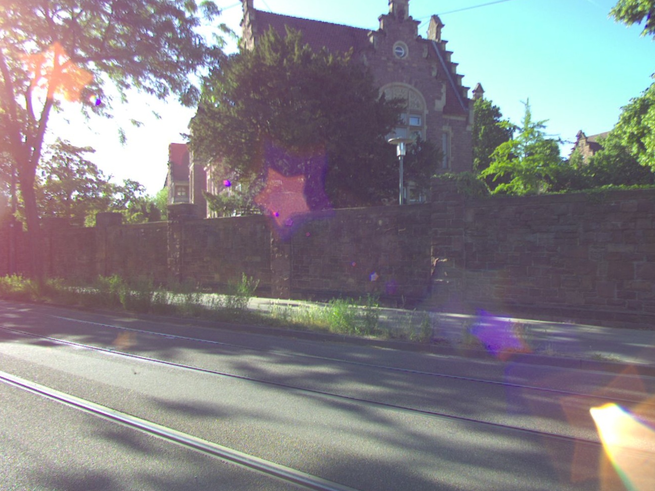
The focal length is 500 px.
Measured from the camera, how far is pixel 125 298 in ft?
38.3

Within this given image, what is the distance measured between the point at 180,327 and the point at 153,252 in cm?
780

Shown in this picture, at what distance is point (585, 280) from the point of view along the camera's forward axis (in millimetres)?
8904

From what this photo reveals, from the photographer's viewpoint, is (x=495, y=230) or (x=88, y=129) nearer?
(x=495, y=230)

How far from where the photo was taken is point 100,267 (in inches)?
761

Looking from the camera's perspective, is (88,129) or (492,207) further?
(88,129)

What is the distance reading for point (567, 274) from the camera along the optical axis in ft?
30.0

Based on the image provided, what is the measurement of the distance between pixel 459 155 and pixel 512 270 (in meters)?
29.5

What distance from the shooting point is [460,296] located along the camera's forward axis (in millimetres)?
10265

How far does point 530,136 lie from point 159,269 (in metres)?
37.8

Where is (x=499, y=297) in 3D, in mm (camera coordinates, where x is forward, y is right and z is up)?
(9851, 3371, -995)

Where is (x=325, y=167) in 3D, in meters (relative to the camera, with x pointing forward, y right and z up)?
(17.23, -0.05, 2.62)

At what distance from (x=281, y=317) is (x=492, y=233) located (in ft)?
14.6

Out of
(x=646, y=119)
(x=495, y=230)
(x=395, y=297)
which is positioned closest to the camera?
(x=495, y=230)

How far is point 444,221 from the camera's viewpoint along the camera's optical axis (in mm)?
10476

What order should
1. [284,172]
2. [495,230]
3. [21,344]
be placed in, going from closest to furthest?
1. [21,344]
2. [495,230]
3. [284,172]

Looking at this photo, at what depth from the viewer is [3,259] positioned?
25.3 m

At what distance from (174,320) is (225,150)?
11522 millimetres

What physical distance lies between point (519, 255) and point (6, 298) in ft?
50.5

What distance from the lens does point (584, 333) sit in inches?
315

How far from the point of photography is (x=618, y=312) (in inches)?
336

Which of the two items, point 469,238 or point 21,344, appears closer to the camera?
point 21,344

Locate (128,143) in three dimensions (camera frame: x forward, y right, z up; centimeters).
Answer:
(1986, -792, 395)
